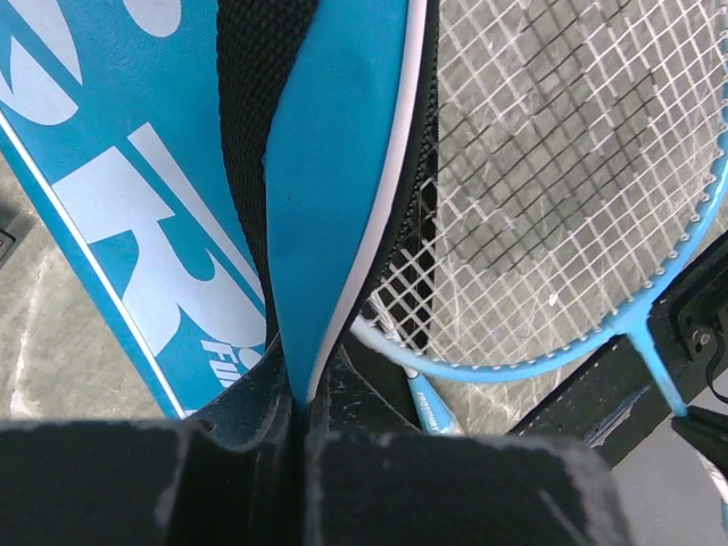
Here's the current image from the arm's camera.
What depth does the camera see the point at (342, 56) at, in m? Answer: 0.088 metres.
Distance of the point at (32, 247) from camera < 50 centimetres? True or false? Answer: True.
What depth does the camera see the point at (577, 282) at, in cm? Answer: 37.2 centimetres.
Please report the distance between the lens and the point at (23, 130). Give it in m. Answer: 0.200 metres.
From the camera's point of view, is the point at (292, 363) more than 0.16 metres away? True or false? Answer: False.
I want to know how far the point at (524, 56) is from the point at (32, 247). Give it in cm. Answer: 29.0 centimetres.
